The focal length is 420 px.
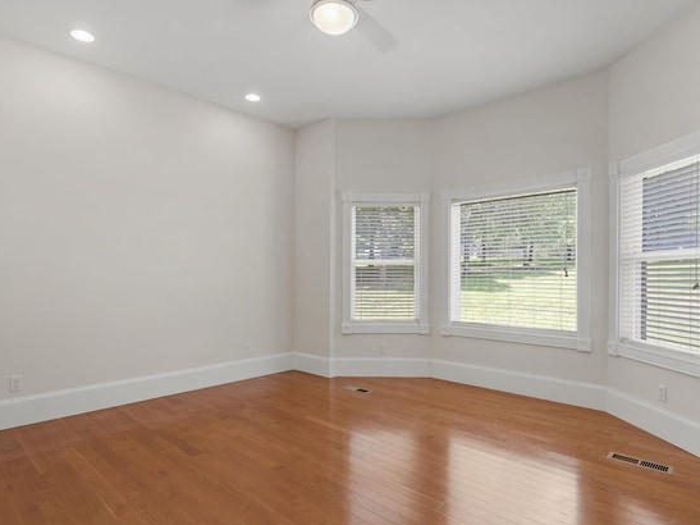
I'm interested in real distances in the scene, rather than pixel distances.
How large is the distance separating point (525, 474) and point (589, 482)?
14.2 inches

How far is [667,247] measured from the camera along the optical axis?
332 cm

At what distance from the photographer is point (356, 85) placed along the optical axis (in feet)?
14.0

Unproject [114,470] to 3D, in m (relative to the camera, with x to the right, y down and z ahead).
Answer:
(-1.51, 1.33, 2.62)

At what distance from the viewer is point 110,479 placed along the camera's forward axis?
250 cm

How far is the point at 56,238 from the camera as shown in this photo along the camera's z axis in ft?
11.8

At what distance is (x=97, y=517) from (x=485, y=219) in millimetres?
4273

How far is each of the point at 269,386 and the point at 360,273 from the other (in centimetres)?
172

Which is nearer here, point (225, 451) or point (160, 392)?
point (225, 451)

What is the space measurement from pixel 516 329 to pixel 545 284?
0.55 metres

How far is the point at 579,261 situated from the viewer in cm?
408

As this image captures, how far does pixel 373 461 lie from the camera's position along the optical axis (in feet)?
9.12

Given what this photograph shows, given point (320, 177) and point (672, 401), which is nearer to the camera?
point (672, 401)

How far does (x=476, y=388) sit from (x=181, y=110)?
4358mm

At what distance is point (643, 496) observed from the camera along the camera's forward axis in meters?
2.39

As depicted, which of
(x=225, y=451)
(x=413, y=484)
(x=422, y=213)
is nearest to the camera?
(x=413, y=484)

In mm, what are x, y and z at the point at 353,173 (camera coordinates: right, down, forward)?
(44, -1086, 5194)

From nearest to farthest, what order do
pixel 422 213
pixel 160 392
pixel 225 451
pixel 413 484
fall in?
pixel 413 484
pixel 225 451
pixel 160 392
pixel 422 213

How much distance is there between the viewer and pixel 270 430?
332 cm

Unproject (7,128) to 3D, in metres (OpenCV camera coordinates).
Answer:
(-2.76, -1.07, 3.36)

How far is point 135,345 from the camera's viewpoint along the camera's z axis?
160 inches

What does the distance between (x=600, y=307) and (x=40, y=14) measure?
5.18 meters

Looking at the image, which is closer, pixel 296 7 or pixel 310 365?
pixel 296 7
